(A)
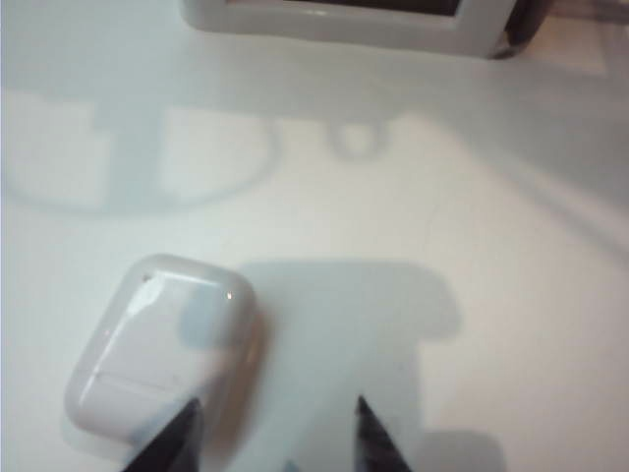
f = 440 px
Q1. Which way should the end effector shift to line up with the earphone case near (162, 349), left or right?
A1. Left.

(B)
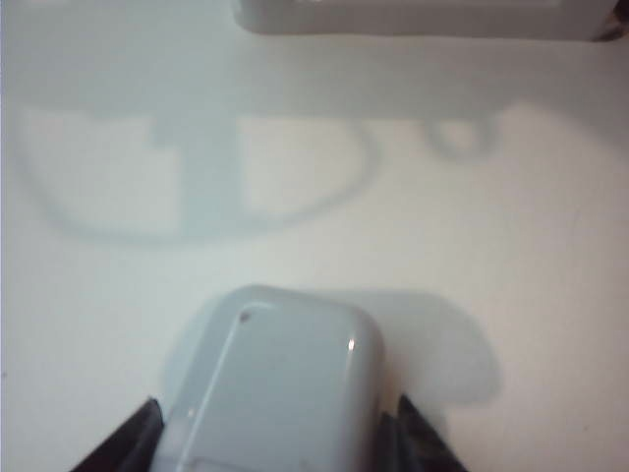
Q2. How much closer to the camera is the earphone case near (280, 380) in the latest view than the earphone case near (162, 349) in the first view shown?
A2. 0.031 m.

